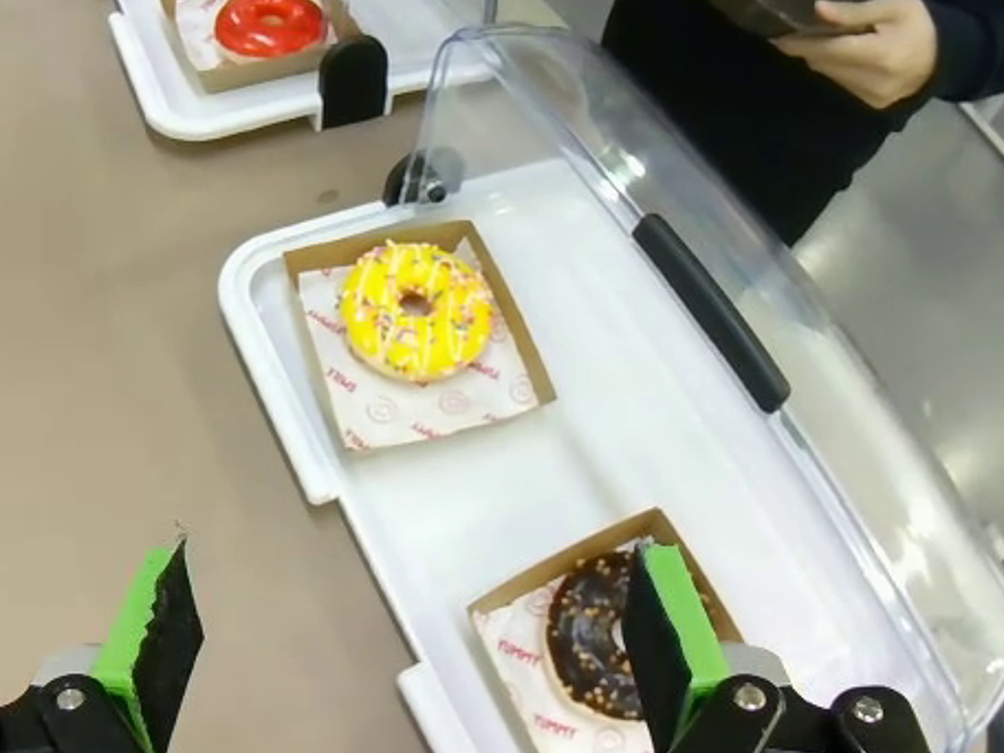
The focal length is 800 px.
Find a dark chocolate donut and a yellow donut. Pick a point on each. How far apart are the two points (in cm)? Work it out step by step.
Dark chocolate donut: pixel (591, 602), depth ≈ 38.4 cm
Yellow donut: pixel (408, 346), depth ≈ 46.5 cm
Gap in the image plane ≈ 15.9 cm
Depth gap = 46.5 - 38.4 = 8.1 cm
Total distance = √(gap in the image plane² + depth gap²) = √(15.9² + 8.1²) = 17.8 cm
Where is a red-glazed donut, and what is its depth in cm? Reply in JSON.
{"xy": [267, 23], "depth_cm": 61.3}
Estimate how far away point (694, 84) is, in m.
0.712
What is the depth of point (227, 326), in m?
0.493
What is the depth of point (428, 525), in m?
0.433
